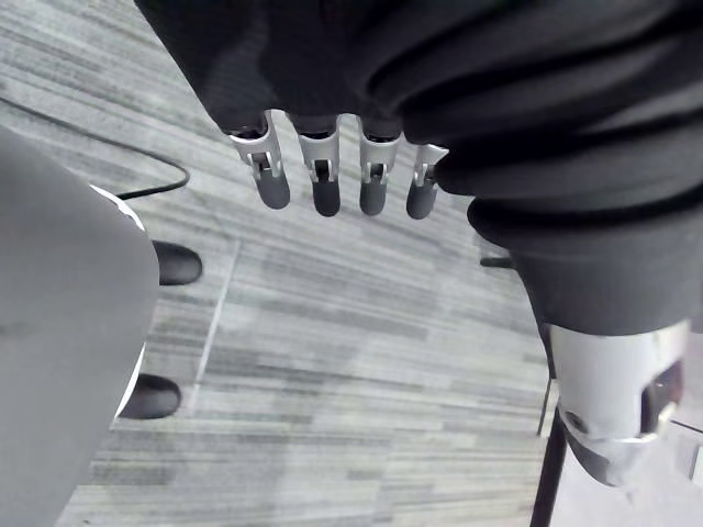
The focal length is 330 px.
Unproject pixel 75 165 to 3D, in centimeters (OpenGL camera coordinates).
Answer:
(-42.2, 16.0, -48.1)

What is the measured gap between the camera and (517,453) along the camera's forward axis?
94.0 cm

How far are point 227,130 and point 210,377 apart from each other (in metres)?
0.579

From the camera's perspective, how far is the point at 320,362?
26.37 inches

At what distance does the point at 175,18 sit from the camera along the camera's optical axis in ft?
0.205

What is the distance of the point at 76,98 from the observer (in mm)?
476

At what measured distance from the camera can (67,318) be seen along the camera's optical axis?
133mm

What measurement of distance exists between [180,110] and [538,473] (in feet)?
4.182

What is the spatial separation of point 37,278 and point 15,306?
0.013 meters

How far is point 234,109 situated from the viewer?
86 millimetres

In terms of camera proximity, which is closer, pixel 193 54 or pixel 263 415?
pixel 193 54

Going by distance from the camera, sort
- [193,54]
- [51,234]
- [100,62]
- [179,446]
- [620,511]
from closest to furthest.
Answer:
[193,54] → [51,234] → [100,62] → [179,446] → [620,511]

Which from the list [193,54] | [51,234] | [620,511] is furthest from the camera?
[620,511]

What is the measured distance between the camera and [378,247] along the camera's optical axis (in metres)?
0.704

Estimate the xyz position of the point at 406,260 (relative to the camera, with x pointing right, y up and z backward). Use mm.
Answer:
(100, 30, -736)

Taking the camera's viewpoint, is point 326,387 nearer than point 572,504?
Yes

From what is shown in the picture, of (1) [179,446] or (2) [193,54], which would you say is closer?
(2) [193,54]

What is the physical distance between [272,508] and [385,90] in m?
0.794

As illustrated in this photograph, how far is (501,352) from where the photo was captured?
881 millimetres

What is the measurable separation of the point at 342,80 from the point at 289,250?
575 millimetres

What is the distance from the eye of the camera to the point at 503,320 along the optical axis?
0.875 metres

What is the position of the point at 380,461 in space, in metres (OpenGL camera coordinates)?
(0.042, -0.426, -0.748)

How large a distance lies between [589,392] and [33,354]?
0.592 feet
